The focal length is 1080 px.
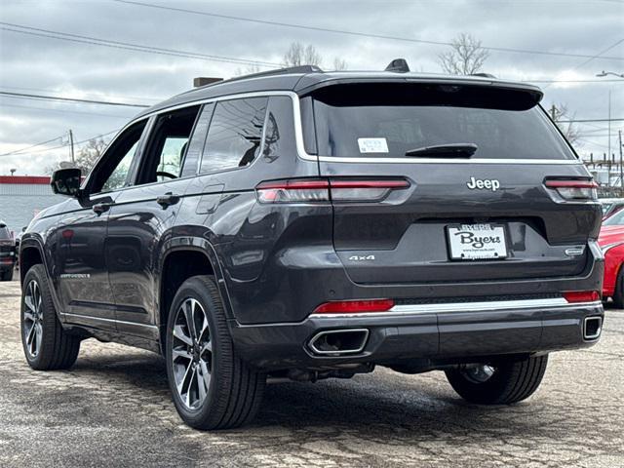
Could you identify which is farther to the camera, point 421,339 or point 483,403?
point 483,403

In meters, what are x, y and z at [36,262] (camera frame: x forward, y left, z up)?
(8.70, 2.22, -0.23)

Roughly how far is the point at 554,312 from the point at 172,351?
211cm

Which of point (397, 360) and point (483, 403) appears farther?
point (483, 403)

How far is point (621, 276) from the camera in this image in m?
14.1

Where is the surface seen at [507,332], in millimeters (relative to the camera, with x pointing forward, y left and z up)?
(5227, -947, -479)

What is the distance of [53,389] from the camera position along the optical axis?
24.0 feet

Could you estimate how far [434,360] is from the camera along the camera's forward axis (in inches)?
209

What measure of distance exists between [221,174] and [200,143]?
1.94ft

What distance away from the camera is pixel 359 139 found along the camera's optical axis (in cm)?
517

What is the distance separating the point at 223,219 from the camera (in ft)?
17.8

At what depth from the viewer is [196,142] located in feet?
20.5

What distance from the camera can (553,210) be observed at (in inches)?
214

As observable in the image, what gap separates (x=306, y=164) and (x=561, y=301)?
1485mm

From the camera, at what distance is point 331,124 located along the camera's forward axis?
17.1 ft

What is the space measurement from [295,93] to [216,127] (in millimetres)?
870

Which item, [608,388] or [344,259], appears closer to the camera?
[344,259]

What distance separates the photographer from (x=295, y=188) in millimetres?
5047

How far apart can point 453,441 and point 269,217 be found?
1.52 meters

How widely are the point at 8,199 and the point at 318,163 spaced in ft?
210

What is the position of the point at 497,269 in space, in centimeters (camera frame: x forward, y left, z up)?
(527, -91, -17)
